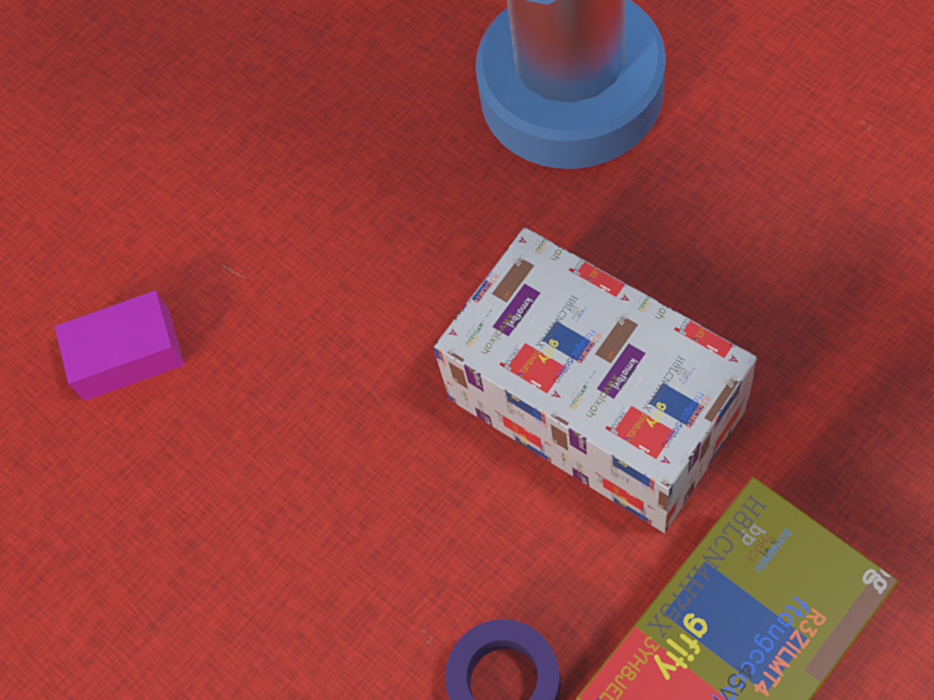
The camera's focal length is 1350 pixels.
**Question:** How far away from the viewer does the block at column 119, row 345 sit? (Unit: mm)
**Answer:** 686 millimeters

**Question:** What's the distance to the point at column 70, row 377 from the camera position? (Unit: mm)
**Answer:** 682 millimeters

**Question:** Please determine how far apart the block at column 119, row 345 and the point at column 869, row 423 are. (Unit: mm)
**Answer:** 375 millimeters

**Question:** Of the point at column 522, row 74 and the box at column 596, row 376, is the latter farther from the camera?
**Answer:** nope

